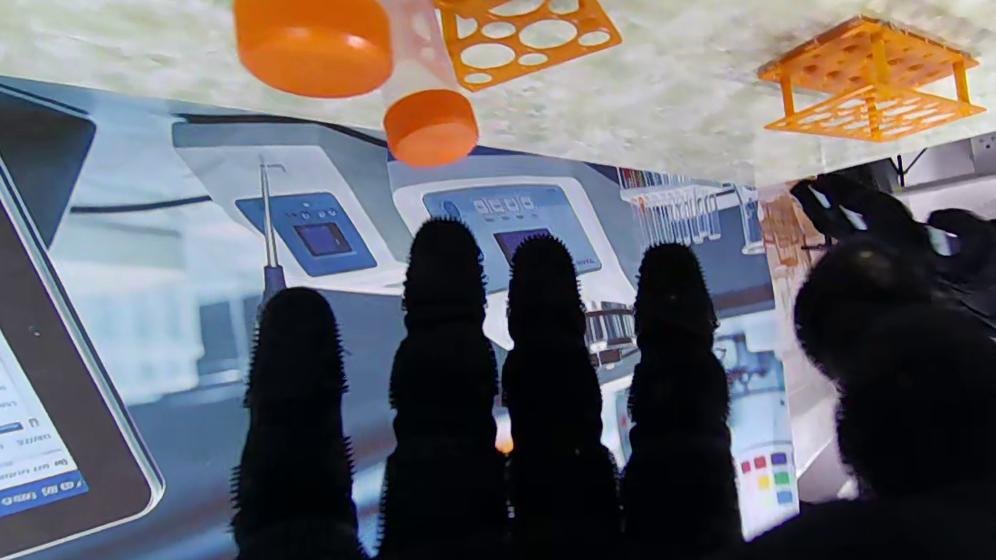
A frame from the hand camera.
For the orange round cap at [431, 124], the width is 0.03 meters.
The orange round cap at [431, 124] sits 0.18 meters from the camera.
